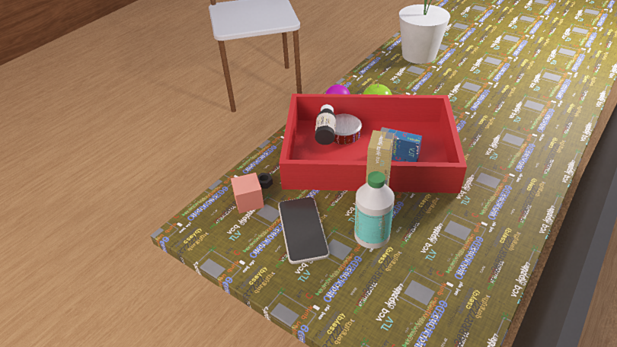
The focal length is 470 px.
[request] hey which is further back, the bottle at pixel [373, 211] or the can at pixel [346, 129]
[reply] the can
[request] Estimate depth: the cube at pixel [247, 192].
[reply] 933 mm
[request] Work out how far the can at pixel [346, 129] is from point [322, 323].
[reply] 482 mm
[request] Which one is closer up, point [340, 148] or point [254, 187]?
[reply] point [254, 187]
